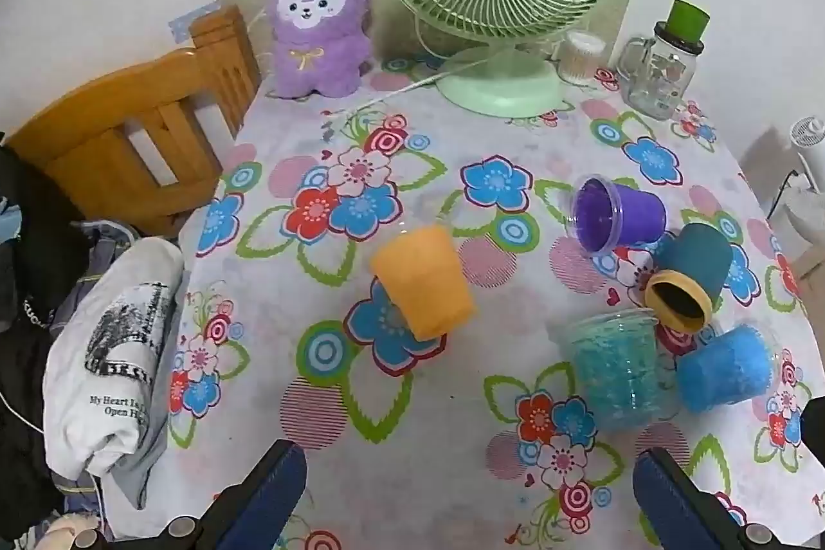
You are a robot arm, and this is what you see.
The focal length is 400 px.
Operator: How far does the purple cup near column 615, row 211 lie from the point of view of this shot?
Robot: 307mm
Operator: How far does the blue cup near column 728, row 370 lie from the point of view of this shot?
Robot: 273mm
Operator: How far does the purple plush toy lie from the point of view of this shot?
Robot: 331mm
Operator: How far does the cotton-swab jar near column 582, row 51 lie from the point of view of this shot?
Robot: 436mm
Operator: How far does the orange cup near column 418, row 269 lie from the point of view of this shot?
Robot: 286mm
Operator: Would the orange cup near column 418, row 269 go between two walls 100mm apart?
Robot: yes
